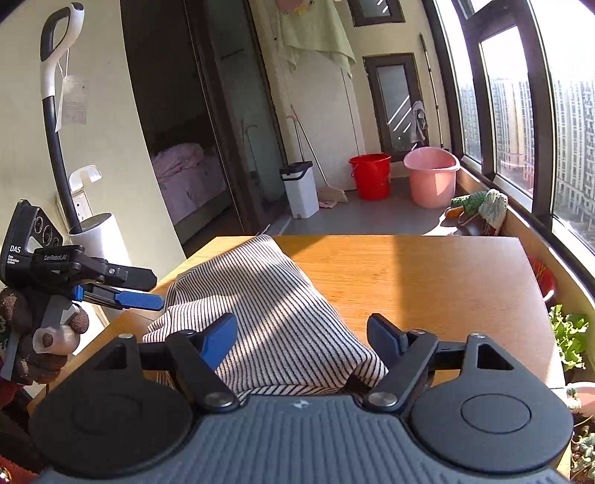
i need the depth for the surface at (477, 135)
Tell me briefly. Roughly 5.2 ft from the viewpoint.
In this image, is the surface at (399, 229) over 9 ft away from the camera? no
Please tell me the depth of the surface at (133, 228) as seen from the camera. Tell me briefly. 2.5 ft, roughly.
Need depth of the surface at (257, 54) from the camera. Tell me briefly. It's roughly 6.6 ft from the lens.
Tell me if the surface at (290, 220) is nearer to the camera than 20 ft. yes
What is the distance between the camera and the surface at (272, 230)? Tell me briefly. 6.4 ft, roughly.
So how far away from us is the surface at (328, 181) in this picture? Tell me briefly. 7.8 ft.
